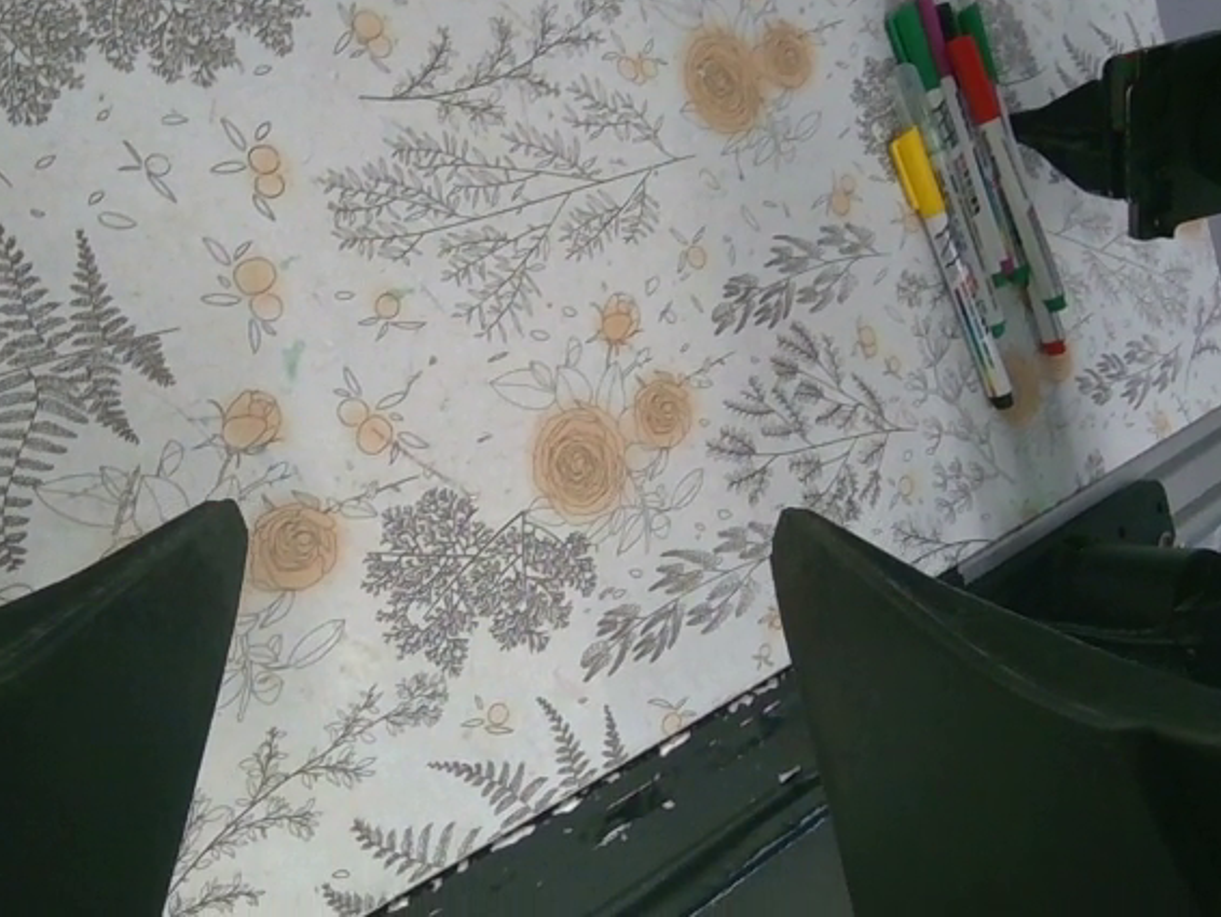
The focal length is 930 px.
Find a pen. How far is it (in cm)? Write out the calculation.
Position in the image: (907, 149)
Opposite edges: (901, 134), (1003, 409)
Apparent size = √((1003 − 901)² + (409 − 134)²) = 293 px
Actual size ≈ 14.2 cm
Depth = focal length × actual size ÷ apparent size = 930 × 14.2 ÷ 293 = 45.1 cm
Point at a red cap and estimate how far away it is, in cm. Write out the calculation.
Position in the image: (963, 52)
Opposite edges: (957, 37), (989, 122)
Apparent size = √((989 − 957)² + (122 − 37)²) = 91 px
Actual size ≈ 4.3 cm
Depth = focal length × actual size ÷ apparent size = 930 × 4.3 ÷ 91 = 43.9 cm
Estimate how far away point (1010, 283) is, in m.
0.463
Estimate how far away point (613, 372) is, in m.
0.342
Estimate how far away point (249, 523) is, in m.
0.274
